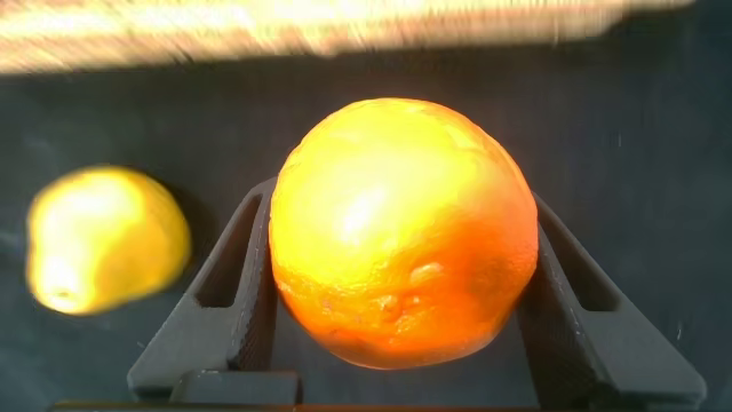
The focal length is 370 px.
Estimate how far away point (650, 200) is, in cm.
25.0
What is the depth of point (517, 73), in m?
0.23
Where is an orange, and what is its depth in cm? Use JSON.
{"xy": [405, 236], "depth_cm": 7.7}
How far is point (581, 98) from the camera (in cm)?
23.4
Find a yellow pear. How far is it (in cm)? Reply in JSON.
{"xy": [108, 227], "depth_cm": 17.6}
